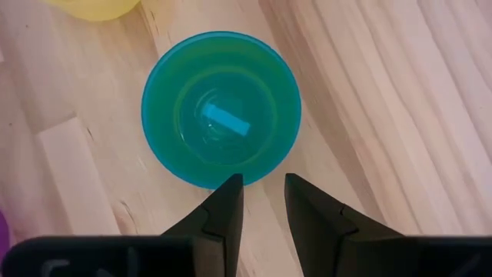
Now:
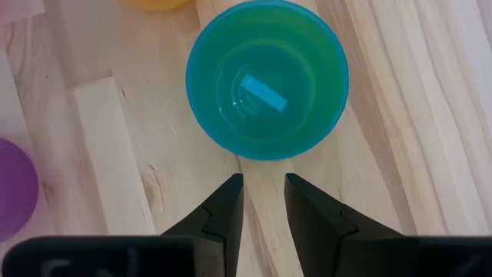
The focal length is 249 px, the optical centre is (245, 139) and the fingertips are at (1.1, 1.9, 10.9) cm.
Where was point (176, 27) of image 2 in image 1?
[135, 62]
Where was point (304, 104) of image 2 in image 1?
[267, 126]
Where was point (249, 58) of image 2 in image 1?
[208, 87]
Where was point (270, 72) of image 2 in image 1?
[231, 98]
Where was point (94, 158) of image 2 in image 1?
[65, 199]
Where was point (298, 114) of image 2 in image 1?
[262, 136]
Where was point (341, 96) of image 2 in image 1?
[296, 118]
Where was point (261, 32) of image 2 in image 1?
[216, 61]
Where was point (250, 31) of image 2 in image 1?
[204, 62]
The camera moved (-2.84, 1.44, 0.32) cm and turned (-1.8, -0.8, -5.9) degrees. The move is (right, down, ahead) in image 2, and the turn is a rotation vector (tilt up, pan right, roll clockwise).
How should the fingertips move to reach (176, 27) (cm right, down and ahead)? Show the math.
Match in image 1: (135, 62)
Lens distortion: small
Without the rotation = (135, 62) rotated by (1.8, 0.8, 5.9) degrees = (147, 43)
Shift in x = 147 - 176 = -29 px
Pixels from centre = 147 - 245 = -98 px
Depth = (focal length · move right - pixels from centre · move ahead) / shift = (249 · (-2.84) - (-98) · 0.32) / (-29) = (-707.16 - (-31.36)) / (-29) = -675.8 / (-29) = 23.3 cm
Right of the camera = (x - centre x) · depth / focal length = (176 - 245) · 23.3 / 249 = -6.5 cm
Down from the camera = (y - centre y) · depth / focal length = (27 - 139) · 23.3 / 249 = -10.5 cm
Offset = (right, down, depth) - fingertips = (-6.5, -10.5, 23.3) - (1.1, 1.9, 10.9) = (-7.6, -12.4, 12.4) cm
Between the fingers? no
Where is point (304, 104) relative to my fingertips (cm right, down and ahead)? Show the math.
Match in image 1: (267, 126)
Lens distortion: small
Without the rotation = (267, 126) rotated by (1.8, 0.8, 5.9) degrees = (272, 121)
Shift in x = 272 - 304 = -32 px
Pixels from centre = 272 - 245 = 27 px
Depth = (focal length · move right - pixels from centre · move ahead) / shift = (249 · (-2.84) - 27 · 0.32) / (-32) = (-707.16 - 8.64) / (-32) = -715.8 / (-32) = 22.4 cm
Right of the camera = (x - centre x) · depth / focal length = (304 - 245) · 22.4 / 249 = 5.3 cm
Down from the camera = (y - centre y) · depth / focal length = (104 - 139) · 22.4 / 249 = -3.1 cm
Offset = (right, down, depth) - fingertips = (5.3, -3.1, 22.4) - (1.1, 1.9, 10.9) = (4.2, -5.0, 11.5) cm
Between the fingers? no
